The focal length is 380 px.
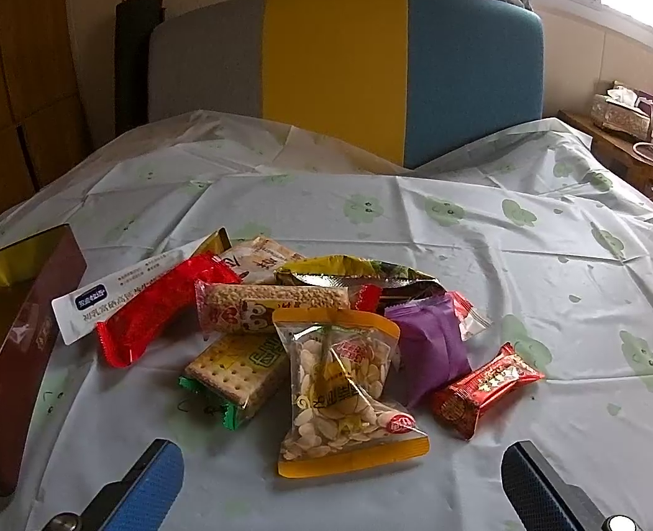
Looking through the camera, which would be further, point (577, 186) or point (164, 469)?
point (577, 186)

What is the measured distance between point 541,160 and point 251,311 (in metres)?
0.828

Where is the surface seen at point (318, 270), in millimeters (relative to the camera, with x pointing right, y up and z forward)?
(-6, -3, 271)

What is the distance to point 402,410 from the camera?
21.3 cm

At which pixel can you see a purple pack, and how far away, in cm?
(429, 345), 21.8 cm

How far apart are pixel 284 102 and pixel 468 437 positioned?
97.4 cm

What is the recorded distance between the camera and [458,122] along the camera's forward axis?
3.038ft

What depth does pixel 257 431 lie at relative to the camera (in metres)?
0.205

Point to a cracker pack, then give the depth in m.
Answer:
(235, 376), 0.217 m

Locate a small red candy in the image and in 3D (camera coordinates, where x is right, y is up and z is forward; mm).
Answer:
[484,389], at (97, -73, 210)

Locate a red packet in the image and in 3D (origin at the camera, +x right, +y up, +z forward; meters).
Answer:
[154, 308], at (-0.129, -0.028, 0.266)

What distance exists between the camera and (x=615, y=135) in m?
0.874

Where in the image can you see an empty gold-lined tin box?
(15, 354)

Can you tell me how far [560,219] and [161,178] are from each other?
623 mm

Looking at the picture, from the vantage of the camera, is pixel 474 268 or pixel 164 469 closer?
pixel 164 469

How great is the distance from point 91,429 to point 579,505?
0.854ft

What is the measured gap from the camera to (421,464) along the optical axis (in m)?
0.185

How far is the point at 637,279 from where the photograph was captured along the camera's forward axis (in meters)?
0.327

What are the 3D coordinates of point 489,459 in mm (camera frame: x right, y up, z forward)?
(94, -108, 184)

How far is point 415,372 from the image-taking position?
0.222 m

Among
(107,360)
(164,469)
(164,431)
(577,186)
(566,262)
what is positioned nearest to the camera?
(164,469)

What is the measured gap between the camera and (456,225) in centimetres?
40.5
